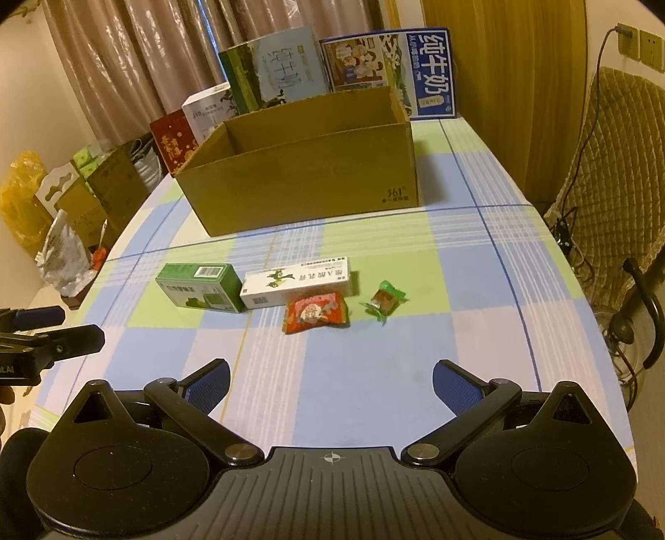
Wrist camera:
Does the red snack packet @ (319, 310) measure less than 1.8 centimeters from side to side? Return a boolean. false
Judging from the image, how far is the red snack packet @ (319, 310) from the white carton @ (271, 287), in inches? 2.6 inches
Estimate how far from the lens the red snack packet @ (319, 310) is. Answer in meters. 0.322 meters
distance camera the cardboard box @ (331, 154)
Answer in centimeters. 36.9 centimeters
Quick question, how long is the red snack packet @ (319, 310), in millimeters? 69 millimeters
